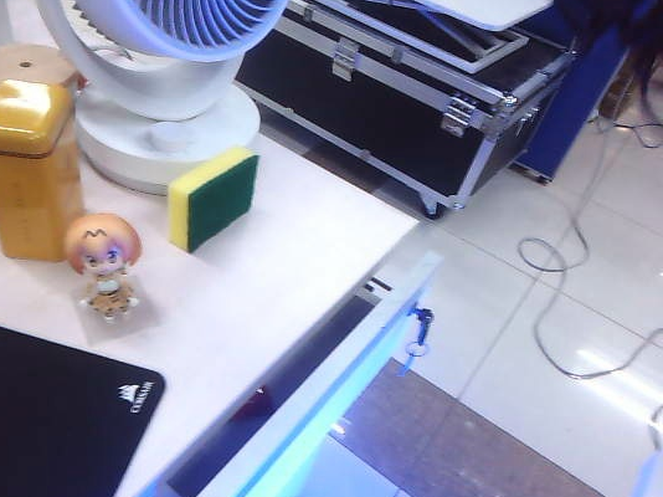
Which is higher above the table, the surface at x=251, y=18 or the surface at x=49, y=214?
The surface at x=251, y=18.
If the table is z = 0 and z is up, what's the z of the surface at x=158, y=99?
2.9 inches.
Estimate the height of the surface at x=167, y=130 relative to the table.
2.5 inches.
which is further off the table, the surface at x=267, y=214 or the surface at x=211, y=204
The surface at x=211, y=204.
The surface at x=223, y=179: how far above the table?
2.5 inches.
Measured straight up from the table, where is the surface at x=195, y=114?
2.3 inches.
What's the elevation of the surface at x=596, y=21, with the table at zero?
10.1 inches.
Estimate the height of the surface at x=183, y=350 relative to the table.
0.0 inches.
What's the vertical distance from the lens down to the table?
15.2 inches.
